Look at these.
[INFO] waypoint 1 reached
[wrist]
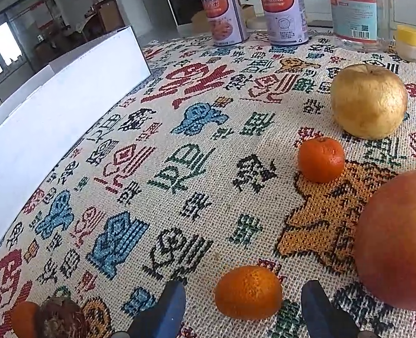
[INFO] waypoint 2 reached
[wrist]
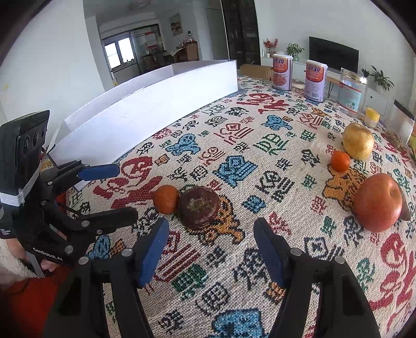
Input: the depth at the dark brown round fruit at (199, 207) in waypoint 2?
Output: I'd say 15.0 cm.
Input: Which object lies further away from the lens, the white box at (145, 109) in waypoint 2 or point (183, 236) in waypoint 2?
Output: The white box at (145, 109) in waypoint 2 is farther.
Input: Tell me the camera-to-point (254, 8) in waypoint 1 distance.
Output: Roughly 248.4 cm.
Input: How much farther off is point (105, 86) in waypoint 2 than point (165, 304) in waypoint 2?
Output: It's 223.9 cm deeper.
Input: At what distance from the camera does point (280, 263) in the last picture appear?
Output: 6.7 cm from the camera.
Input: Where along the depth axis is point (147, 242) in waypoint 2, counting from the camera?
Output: I'd say 8.4 cm.
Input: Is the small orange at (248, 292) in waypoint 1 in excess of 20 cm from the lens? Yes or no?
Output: No.
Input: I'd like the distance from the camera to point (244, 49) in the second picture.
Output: Its depth is about 238.9 cm.
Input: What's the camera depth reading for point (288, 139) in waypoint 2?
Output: Close to 23.9 cm.
